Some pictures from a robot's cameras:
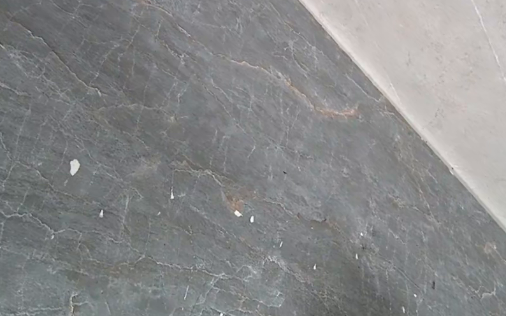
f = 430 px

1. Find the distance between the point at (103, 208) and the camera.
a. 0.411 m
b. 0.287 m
b. 0.287 m
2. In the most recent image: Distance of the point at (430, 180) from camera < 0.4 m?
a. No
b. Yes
a. No
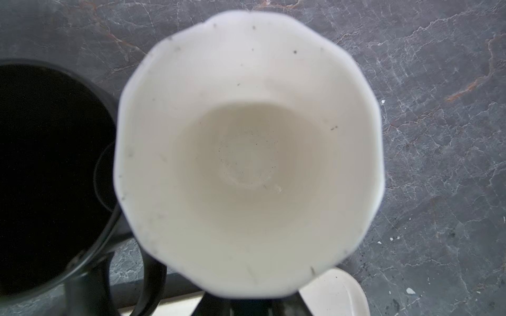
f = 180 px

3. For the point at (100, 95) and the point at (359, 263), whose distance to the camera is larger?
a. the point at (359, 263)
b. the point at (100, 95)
a. the point at (359, 263)
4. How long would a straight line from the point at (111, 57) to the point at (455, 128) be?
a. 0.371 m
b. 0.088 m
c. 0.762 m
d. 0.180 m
a. 0.371 m
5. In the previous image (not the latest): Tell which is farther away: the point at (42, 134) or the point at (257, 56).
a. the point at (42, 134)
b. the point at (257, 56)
b. the point at (257, 56)
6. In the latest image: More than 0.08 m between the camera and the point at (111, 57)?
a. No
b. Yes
b. Yes
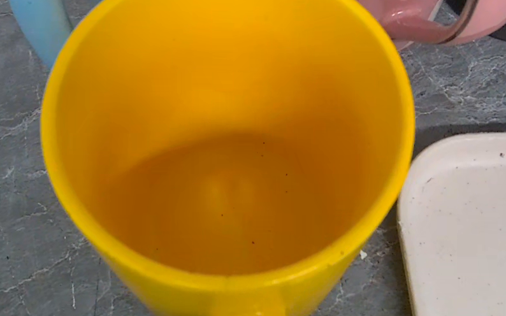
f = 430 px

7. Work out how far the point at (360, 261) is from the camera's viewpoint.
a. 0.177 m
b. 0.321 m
a. 0.177 m
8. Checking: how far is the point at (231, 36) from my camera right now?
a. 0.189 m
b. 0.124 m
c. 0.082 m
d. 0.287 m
b. 0.124 m
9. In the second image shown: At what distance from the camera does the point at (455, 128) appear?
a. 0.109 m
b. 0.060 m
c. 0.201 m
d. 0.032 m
c. 0.201 m
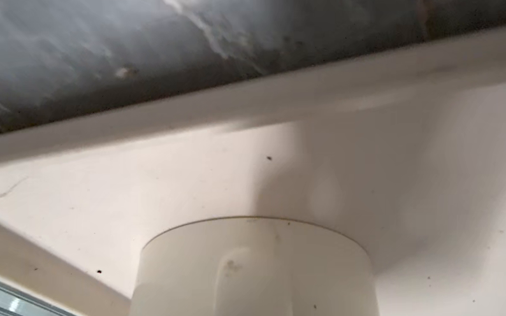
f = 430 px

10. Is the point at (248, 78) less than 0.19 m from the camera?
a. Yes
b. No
a. Yes
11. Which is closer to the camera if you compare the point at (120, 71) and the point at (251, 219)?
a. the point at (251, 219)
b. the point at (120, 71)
b. the point at (120, 71)
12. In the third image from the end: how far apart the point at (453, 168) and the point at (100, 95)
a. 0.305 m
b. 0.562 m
a. 0.305 m
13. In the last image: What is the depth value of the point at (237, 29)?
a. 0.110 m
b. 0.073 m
b. 0.073 m
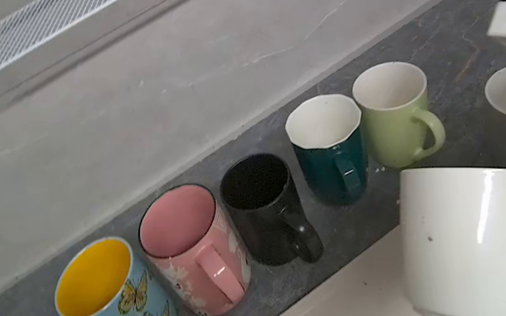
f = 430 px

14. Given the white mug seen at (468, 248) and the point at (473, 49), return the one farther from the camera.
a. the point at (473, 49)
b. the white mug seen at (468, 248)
a. the point at (473, 49)
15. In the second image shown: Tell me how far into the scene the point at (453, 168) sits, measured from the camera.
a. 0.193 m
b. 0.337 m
a. 0.193 m
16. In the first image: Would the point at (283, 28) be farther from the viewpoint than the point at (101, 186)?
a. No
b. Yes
b. Yes
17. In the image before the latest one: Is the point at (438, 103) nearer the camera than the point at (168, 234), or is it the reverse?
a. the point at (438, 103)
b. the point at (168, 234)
a. the point at (438, 103)
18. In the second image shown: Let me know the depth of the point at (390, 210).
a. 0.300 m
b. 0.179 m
b. 0.179 m
